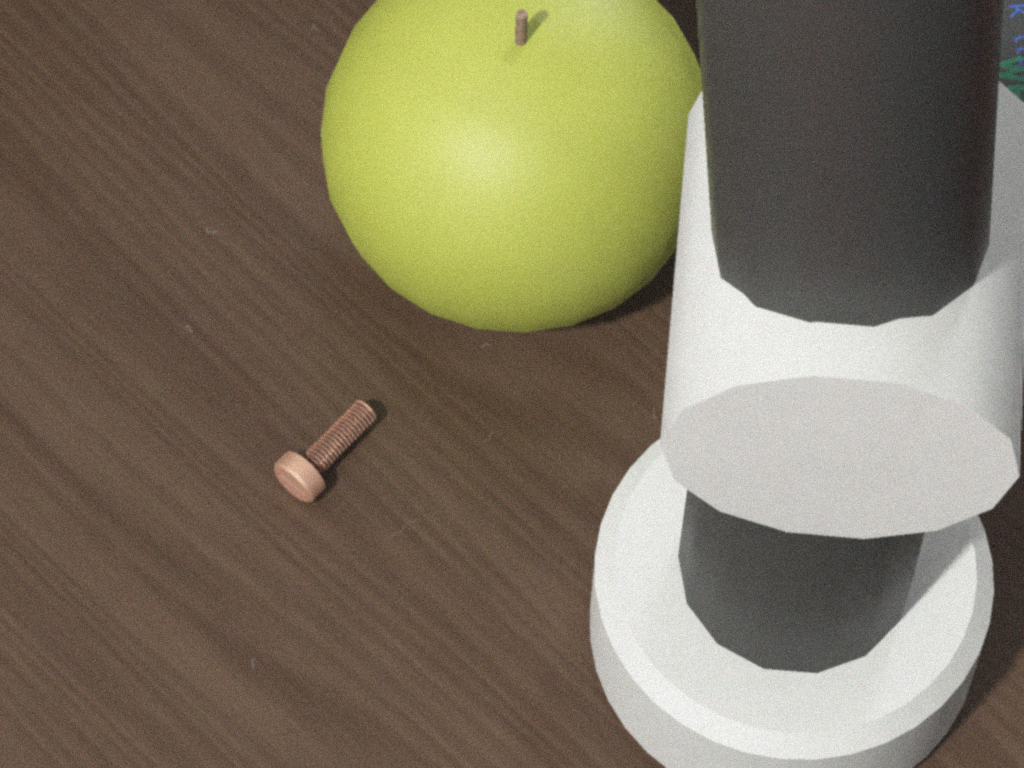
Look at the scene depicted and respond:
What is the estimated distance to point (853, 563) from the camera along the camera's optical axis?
760 millimetres

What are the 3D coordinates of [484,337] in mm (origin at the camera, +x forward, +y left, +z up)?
(878, 6, 10)

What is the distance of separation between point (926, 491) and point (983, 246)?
0.048 m

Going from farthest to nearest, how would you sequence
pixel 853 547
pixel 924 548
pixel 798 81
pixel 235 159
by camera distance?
pixel 235 159 → pixel 924 548 → pixel 853 547 → pixel 798 81

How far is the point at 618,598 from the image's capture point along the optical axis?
0.811m

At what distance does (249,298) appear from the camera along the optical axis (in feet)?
2.892

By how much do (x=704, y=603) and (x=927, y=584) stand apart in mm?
49

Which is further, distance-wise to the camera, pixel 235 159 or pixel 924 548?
pixel 235 159

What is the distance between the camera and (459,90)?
81.9cm

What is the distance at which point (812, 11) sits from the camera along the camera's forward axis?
1.932 ft

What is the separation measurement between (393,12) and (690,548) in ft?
0.439

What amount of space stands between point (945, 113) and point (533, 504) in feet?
0.838

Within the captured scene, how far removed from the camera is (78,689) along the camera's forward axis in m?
0.837

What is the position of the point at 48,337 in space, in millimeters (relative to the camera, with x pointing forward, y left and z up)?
(876, 102, 10)

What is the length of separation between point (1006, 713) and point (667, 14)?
16.5cm

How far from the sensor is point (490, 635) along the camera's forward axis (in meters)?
0.845

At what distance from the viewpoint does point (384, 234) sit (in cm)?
83.4

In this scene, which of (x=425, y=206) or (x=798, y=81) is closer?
(x=798, y=81)

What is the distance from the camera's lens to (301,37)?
913 millimetres

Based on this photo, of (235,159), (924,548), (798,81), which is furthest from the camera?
(235,159)

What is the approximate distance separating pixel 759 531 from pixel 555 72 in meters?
0.120

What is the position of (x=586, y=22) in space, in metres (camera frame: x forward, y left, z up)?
(0.827, -0.016, 0.075)
